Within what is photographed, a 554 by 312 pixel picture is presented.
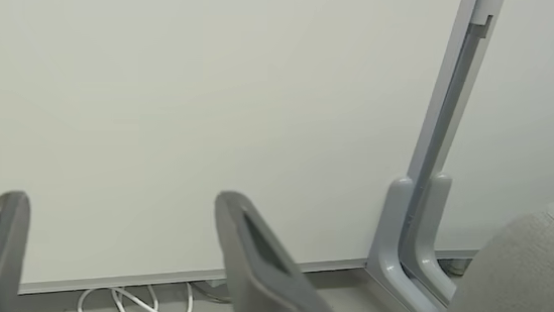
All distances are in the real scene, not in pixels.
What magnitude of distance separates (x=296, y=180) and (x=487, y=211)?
0.414 metres

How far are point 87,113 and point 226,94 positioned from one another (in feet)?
0.642

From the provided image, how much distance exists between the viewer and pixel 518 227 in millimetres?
661

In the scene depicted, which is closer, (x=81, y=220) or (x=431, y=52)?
(x=81, y=220)

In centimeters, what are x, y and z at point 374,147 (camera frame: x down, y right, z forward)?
(-1.3, 14.6, 85.2)

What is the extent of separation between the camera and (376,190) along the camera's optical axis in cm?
89.3

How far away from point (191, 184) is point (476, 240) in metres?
0.594

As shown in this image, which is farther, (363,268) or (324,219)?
(363,268)

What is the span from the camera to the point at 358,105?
2.637 feet

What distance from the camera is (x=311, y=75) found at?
748mm

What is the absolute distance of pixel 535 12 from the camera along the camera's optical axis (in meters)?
0.867

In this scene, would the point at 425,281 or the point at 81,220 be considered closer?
the point at 81,220

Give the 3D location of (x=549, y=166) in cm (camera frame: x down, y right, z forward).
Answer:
(1.9, 47.3, 103.9)

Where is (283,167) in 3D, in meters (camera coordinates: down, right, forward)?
(0.017, 0.006, 0.796)

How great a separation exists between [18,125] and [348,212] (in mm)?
553

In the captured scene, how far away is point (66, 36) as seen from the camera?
0.578m

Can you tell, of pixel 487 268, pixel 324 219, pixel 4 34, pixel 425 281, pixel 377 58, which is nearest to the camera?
pixel 4 34

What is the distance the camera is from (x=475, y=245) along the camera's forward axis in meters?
1.064

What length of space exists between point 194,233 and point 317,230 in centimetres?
21.5

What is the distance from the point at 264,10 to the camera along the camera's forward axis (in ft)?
2.222

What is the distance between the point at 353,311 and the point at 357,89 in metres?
0.399

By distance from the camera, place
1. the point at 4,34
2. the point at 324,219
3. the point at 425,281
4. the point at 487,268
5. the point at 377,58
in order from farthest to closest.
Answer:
1. the point at 425,281
2. the point at 324,219
3. the point at 377,58
4. the point at 487,268
5. the point at 4,34

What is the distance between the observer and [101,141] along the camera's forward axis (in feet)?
2.143
